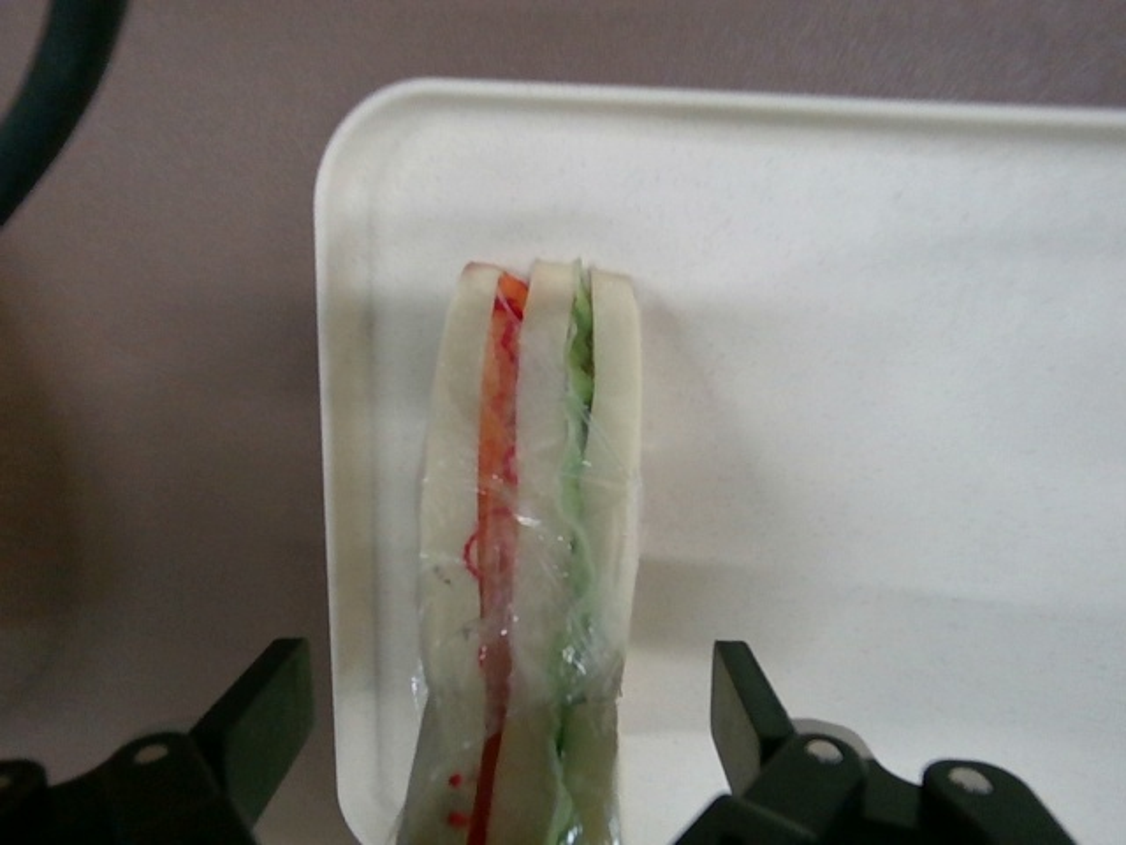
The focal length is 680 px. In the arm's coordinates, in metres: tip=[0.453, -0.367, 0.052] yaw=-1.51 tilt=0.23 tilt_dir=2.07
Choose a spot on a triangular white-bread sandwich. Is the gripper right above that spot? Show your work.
Triangular white-bread sandwich: pixel (528, 564)
Where the gripper would land: (517, 650)
Error right in the picture: about 0.006 m
Error up in the picture: about 0.026 m
Picture right, in the arm's axes = (cos(yaw), sin(yaw)) = (cos(-1.51), sin(-1.51)) = (0.061, -0.998)
Picture up, in the arm's axes = (-sin(yaw), cos(yaw)) = (0.998, 0.061)
Move = error right * picture right + error up * picture up = 0.006 * (0.061, -0.998) + 0.026 * (0.998, 0.061) = (0.026, -0.004) m
Target = tip + move = (0.453, -0.367) + (0.026, -0.004) = (0.479, -0.371) m
Distance to move = sqrt(0.026^2 + (-0.004)^2) = 0.026 m
Lined up (within 0.02 m)? 0.026 >= 0.02, so no
